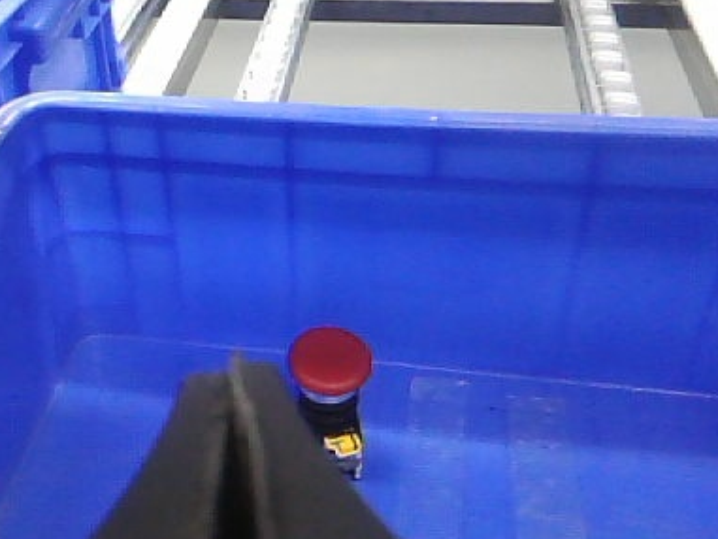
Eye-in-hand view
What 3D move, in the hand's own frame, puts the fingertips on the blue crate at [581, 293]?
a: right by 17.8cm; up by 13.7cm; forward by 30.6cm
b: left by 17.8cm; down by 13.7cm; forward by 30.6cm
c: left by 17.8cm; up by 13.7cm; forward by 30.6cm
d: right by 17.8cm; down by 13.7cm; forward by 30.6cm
d
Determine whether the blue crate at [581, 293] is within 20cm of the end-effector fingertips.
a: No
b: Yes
a
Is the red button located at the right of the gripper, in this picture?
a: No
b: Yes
b
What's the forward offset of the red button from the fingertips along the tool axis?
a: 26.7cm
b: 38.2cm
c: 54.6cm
a
